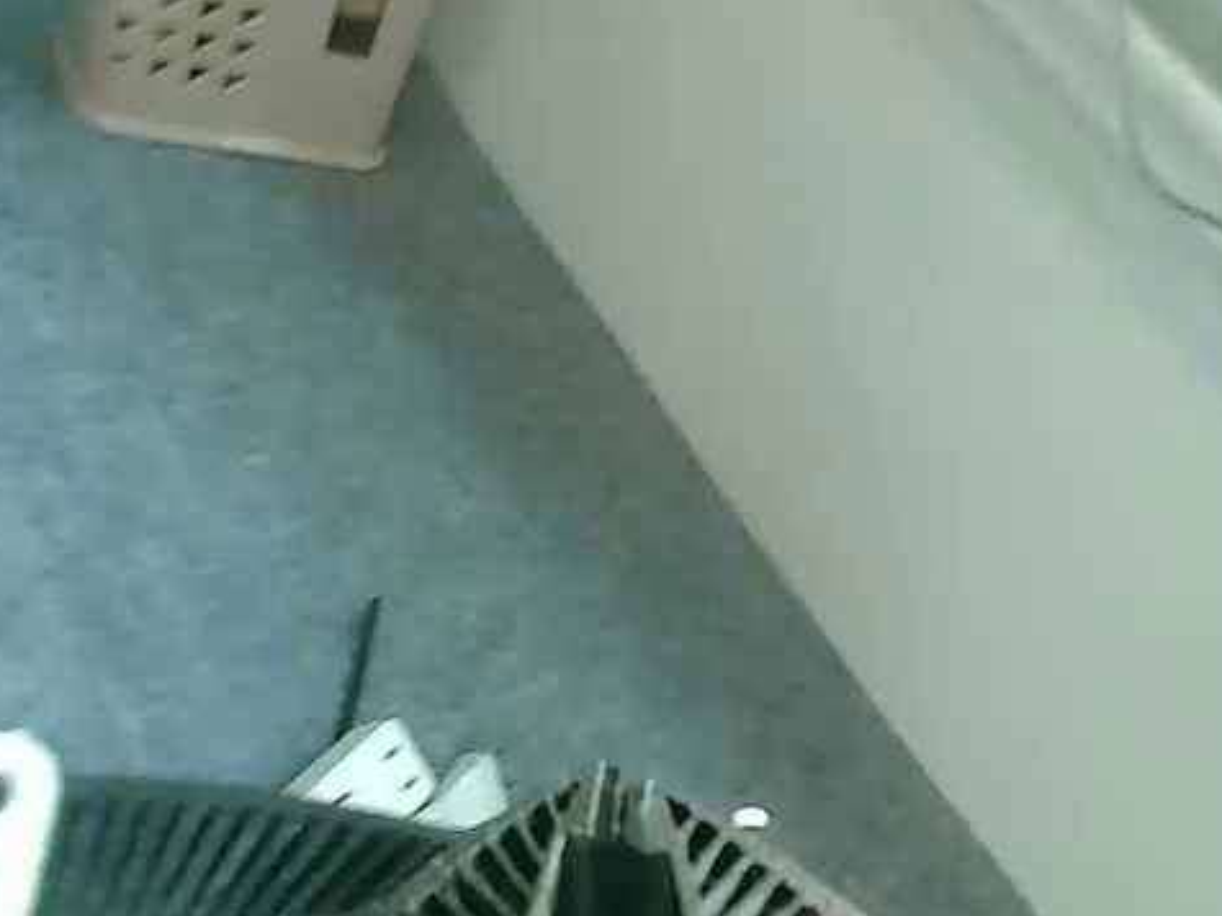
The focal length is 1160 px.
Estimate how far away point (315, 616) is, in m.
0.40
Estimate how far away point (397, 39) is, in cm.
54.0
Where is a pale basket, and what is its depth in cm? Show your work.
Location: (248, 65)
Endpoints: (63, 73), (407, 73)
Size in pixels = 407 - 63 = 344 px
True size ~ 14.7 cm
Distance from the camera = focal length * true size / size in pixels = 1160 * 14.7 / 344 = 49.6 cm
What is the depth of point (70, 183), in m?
0.46
